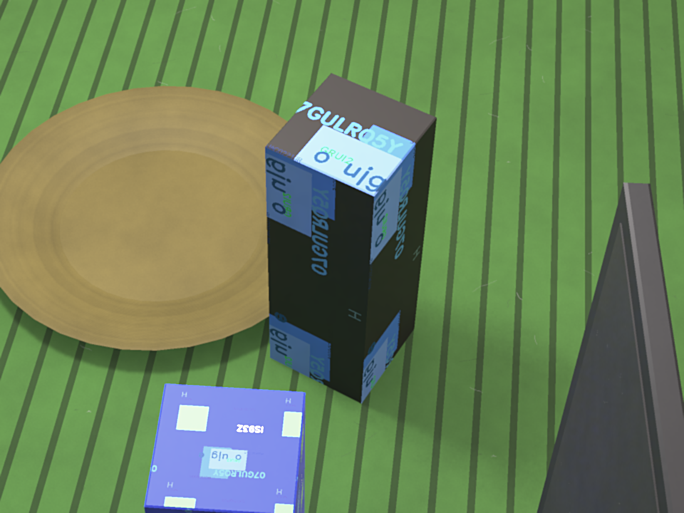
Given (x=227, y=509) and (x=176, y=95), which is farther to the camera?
(x=176, y=95)

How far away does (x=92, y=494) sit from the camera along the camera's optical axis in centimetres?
85.0

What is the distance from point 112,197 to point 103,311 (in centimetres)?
10.9

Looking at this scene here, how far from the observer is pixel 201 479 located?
645 millimetres

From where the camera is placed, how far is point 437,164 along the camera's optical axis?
1.038 meters

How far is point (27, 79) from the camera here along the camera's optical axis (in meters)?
1.086

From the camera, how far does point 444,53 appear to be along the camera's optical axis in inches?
44.03

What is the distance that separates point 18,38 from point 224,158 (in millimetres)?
219

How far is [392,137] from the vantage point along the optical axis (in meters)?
0.774

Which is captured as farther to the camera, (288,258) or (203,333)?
(203,333)

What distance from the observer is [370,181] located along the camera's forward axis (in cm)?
75.2

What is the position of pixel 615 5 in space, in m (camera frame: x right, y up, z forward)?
(0.229, 0.210, 1.162)

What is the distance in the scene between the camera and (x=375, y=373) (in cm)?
89.6

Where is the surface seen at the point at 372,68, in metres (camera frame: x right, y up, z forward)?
(0.025, 0.149, 1.104)

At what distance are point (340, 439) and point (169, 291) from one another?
0.164m

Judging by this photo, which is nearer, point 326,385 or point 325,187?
point 325,187

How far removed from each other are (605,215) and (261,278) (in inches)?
10.15

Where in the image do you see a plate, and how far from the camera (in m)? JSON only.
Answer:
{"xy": [140, 218], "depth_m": 0.991}
